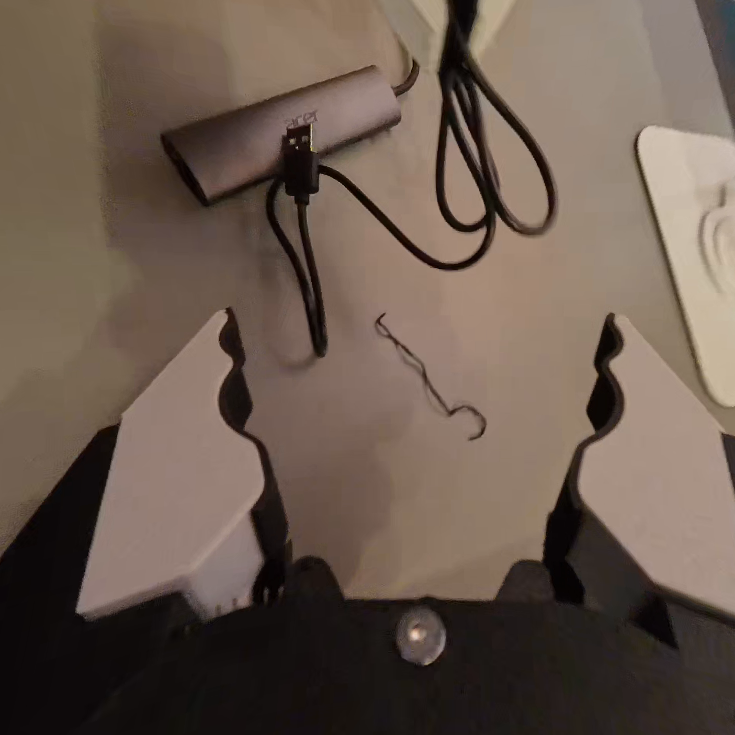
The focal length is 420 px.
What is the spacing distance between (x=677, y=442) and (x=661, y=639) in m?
0.04

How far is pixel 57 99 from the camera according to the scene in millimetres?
169

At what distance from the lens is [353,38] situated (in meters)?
0.22

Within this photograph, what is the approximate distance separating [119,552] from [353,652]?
3.9 cm

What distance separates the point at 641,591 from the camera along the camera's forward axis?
0.186ft

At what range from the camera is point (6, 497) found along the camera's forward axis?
0.15 meters

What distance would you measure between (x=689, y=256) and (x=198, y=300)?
34.3 cm

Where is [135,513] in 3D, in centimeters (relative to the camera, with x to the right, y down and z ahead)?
(-3.6, 2.3, 7.4)

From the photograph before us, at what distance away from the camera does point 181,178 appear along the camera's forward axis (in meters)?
0.18

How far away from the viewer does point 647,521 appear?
0.06 meters

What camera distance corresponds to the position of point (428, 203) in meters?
0.22

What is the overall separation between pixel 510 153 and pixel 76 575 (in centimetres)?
27.8

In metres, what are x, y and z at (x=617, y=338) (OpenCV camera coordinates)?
(0.068, -0.008, 0.105)

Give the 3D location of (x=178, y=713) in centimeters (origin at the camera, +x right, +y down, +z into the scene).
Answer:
(-1.9, 3.5, 4.8)

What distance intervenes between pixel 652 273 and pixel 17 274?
34.9 cm

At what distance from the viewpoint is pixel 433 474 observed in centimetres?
19.7

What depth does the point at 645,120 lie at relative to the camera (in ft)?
1.00
